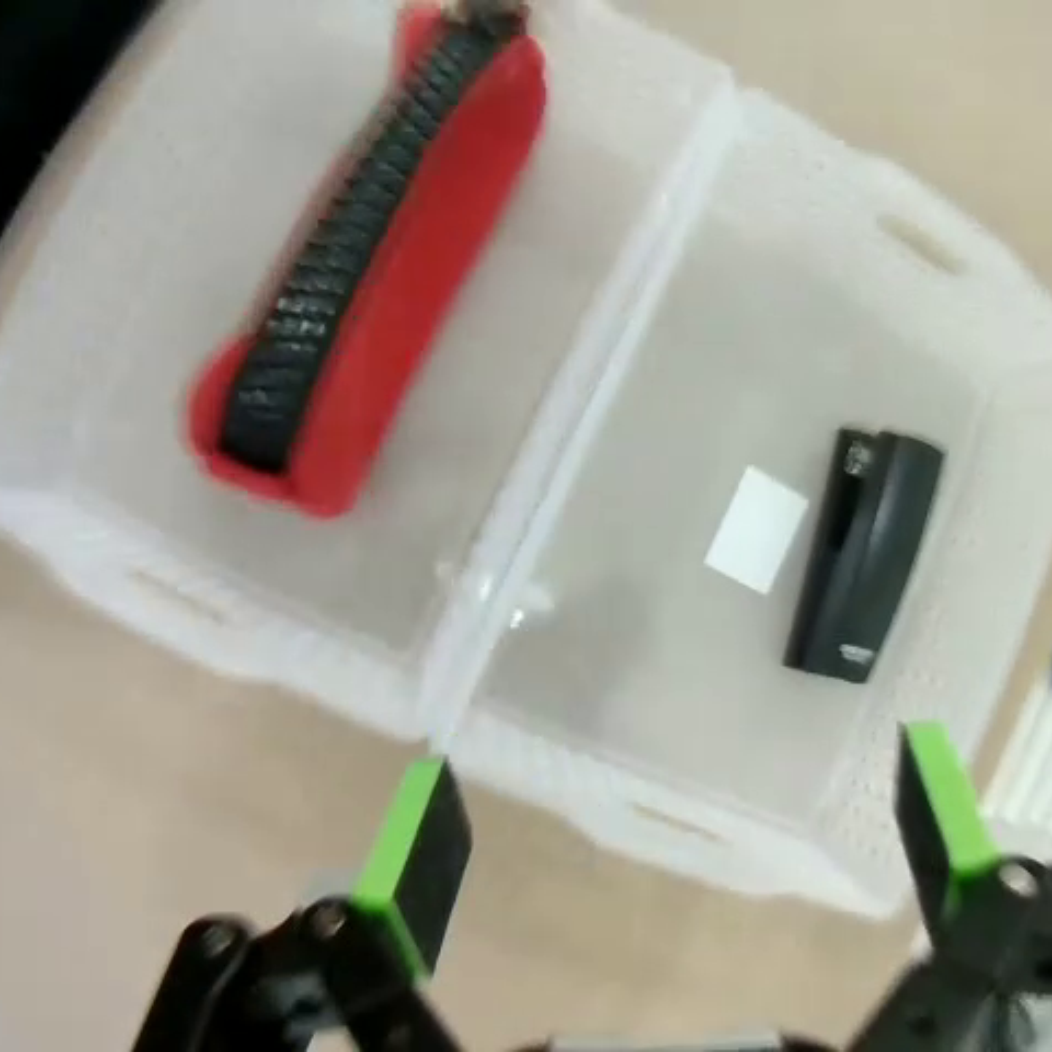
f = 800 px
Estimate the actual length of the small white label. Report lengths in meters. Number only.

0.05

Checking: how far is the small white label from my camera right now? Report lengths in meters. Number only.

0.37

